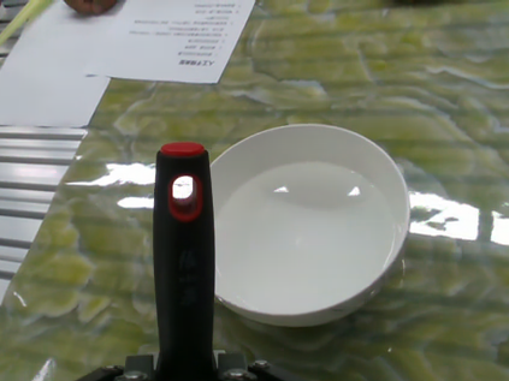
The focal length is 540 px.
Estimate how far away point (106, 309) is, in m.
0.553
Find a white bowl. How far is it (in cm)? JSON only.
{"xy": [311, 194], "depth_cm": 50.9}
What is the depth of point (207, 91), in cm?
67.0
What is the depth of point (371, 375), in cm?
43.6
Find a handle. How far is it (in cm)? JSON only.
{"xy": [183, 214], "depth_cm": 16.5}
